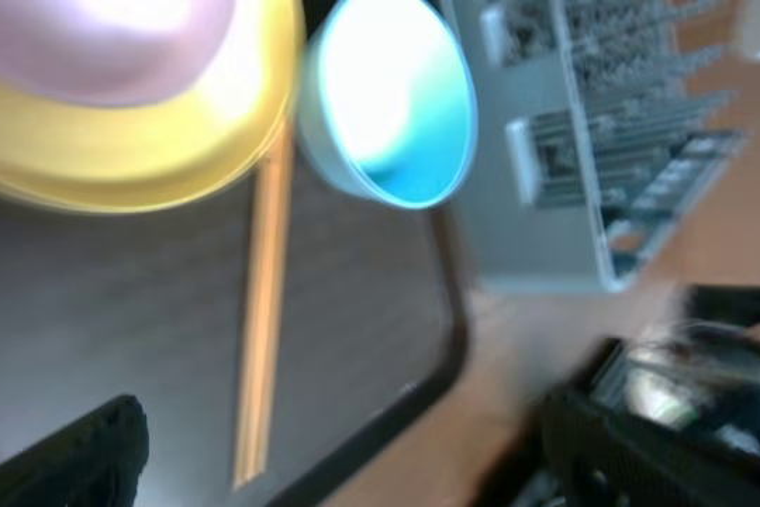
How far left/right, up/down and in/out from the fingertips is the light blue bowl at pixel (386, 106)?
A: left: 3.0 cm, then up: 2.8 cm, then forward: 24.1 cm
B: right: 3.0 cm, then down: 2.8 cm, then forward: 24.1 cm
C: right: 3.0 cm, then up: 2.8 cm, then forward: 24.1 cm
D: left: 3.0 cm, then down: 2.8 cm, then forward: 24.1 cm
Answer: C
